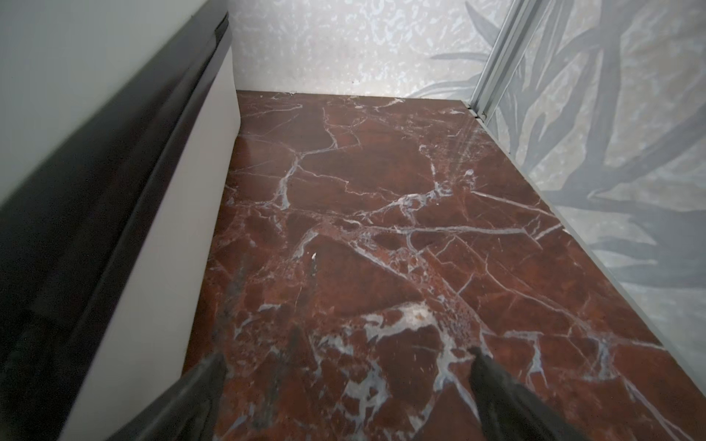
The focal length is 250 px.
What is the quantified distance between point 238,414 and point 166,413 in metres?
0.08

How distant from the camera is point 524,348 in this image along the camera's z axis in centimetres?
16.8

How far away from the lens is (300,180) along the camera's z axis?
10.08 inches

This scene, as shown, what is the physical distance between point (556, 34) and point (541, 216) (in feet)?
0.83

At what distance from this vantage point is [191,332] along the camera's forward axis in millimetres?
157

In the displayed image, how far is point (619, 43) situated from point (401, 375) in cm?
38.6

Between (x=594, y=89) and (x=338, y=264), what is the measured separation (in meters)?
0.35

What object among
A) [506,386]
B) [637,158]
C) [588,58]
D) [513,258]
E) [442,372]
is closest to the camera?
[506,386]

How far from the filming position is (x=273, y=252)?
0.20m

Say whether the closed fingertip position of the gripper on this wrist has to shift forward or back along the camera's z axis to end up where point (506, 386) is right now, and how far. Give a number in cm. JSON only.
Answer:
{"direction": "back", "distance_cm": 2.1}

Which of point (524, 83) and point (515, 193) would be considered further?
point (524, 83)

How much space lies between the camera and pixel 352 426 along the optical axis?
0.13 metres

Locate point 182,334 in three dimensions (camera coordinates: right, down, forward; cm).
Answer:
(-9.4, 6.1, 14.5)

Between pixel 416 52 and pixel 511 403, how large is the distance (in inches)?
17.68

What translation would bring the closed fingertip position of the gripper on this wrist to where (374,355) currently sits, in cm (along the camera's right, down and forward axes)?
(2.0, 2.8, 6.3)

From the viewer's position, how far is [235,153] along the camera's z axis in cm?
27.5

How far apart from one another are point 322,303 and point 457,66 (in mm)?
432

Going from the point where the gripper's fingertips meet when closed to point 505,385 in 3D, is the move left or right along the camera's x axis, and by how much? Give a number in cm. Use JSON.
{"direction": "right", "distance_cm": 4.9}

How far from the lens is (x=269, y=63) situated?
1.272 ft

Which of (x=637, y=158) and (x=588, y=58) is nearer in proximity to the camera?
(x=637, y=158)

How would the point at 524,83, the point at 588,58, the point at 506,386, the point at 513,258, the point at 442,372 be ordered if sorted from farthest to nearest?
the point at 524,83
the point at 588,58
the point at 513,258
the point at 442,372
the point at 506,386

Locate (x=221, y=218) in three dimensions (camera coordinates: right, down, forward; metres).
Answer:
(-0.106, -0.004, 0.216)

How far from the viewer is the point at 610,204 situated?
0.896 ft

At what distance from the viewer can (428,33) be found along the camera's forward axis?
379 millimetres

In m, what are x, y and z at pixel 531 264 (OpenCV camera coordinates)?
(0.161, 0.034, 0.213)

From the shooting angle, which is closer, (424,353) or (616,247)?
(424,353)

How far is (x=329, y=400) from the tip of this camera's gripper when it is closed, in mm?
64
